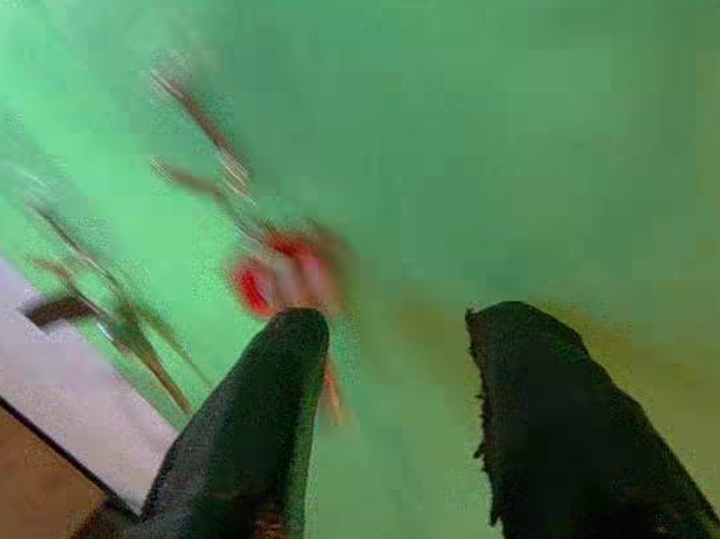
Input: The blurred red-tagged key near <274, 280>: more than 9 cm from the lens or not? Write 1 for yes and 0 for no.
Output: 1
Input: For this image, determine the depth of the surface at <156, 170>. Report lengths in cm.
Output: The camera is 13.5 cm from the surface at <156, 170>.
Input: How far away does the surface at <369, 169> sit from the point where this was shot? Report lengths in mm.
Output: It's 97 mm away.
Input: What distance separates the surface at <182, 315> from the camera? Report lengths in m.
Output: 0.188 m, roughly.
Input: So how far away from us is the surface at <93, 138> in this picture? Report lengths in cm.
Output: Somewhere near 14.2 cm.
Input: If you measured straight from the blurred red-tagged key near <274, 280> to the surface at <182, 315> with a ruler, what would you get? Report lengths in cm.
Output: Looks like 6.6 cm.
